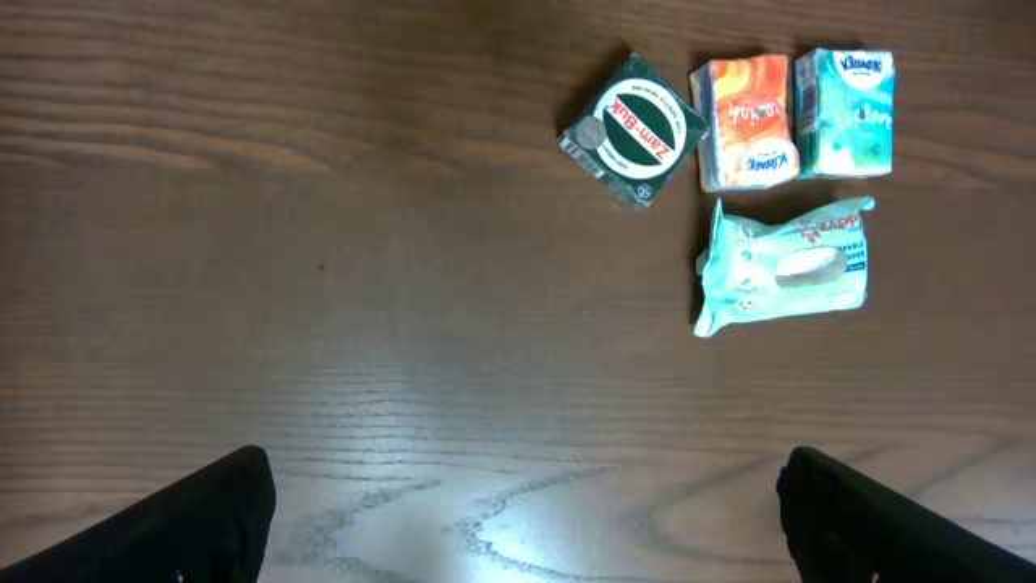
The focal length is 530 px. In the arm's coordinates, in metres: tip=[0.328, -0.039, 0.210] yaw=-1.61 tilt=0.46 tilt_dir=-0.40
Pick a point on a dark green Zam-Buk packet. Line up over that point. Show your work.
Dark green Zam-Buk packet: at (638, 130)
Going straight down, the gripper lands at: (454, 339)
Gap right in the picture: about 0.100 m
Gap up in the picture: about 0.122 m
Picture right, in the arm's axes = (cos(yaw), sin(yaw)) = (cos(-1.61), sin(-1.61)) = (-0.039, -0.999)
Picture up, in the arm's axes = (-sin(yaw), cos(yaw)) = (0.999, -0.039)
Move = gap right * picture right + gap up * picture up = 0.100 * (-0.039, -0.999) + 0.122 * (0.999, -0.039) = (0.118, -0.105) m
New position = tip + move = (0.328, -0.039) + (0.118, -0.105) = (0.446, -0.144) m
Length of the move = sqrt(0.118^2 + (-0.105)^2) = 0.158 m
Lined up before moving (within 0.02 m)? 0.158 >= 0.02, so no
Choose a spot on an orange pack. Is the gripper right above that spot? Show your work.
Orange pack: at (738, 88)
Going straight down, the gripper lands at: (454, 339)
Gap right in the picture: about 0.157 m
Gap up in the picture: about 0.147 m
Picture right, in the arm's axes = (cos(yaw), sin(yaw)) = (cos(-1.61), sin(-1.61)) = (-0.039, -0.999)
Picture up, in the arm's axes = (-sin(yaw), cos(yaw)) = (0.999, -0.039)
Move = gap right * picture right + gap up * picture up = 0.157 * (-0.039, -0.999) + 0.147 * (0.999, -0.039) = (0.141, -0.163) m
New position = tip + move = (0.328, -0.039) + (0.141, -0.163) = (0.469, -0.202) m
Length of the move = sqrt(0.141^2 + (-0.163)^2) = 0.216 m
Lined up (within 0.02 m)? 0.216 >= 0.02, so no
